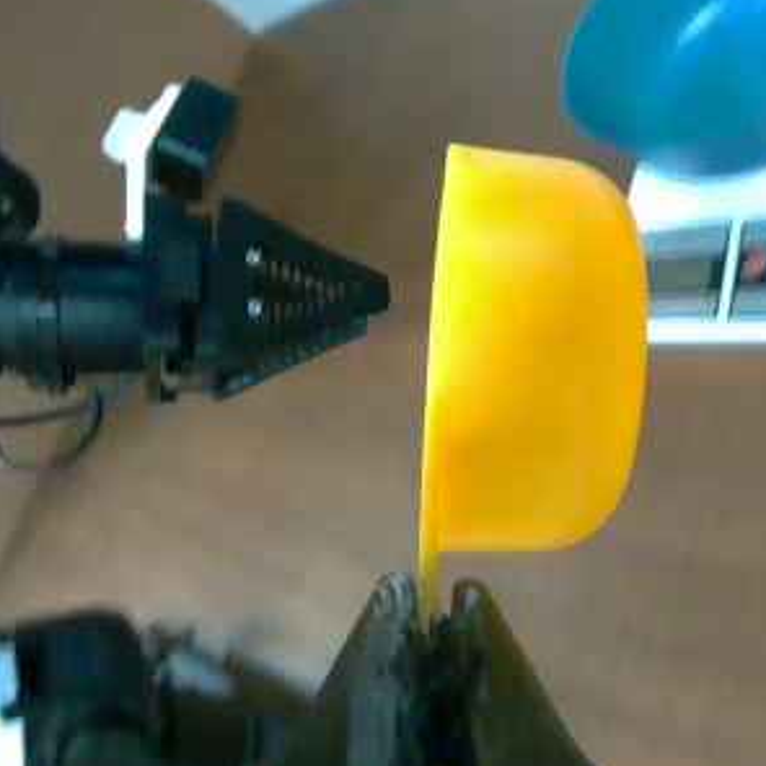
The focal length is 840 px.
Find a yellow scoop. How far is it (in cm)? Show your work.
Pixel: (539, 270)
Edges: (526, 550), (548, 160)
Apparent span = √((548 − 526)² + (550 − 160)²) = 391 px
True span ≈ 5.0 cm
Depth = focal length × true span / apparent span = 840 × 5.0 / 391 = 10.7 cm
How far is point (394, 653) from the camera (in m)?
0.073
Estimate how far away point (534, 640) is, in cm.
43.6
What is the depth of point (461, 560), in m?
0.494
